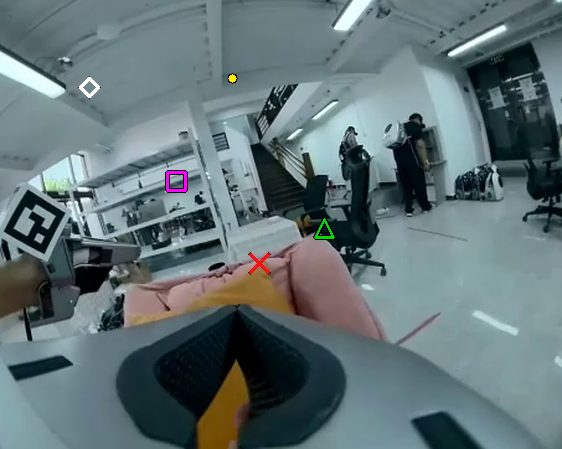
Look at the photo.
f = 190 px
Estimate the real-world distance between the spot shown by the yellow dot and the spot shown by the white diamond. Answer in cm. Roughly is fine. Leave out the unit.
201

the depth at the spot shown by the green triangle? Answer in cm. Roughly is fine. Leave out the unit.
184

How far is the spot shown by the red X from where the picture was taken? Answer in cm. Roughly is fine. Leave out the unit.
51

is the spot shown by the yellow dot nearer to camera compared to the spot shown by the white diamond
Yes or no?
No.

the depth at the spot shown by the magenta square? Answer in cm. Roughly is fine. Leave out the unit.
207

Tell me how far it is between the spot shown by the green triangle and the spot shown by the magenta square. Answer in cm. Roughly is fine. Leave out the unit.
181

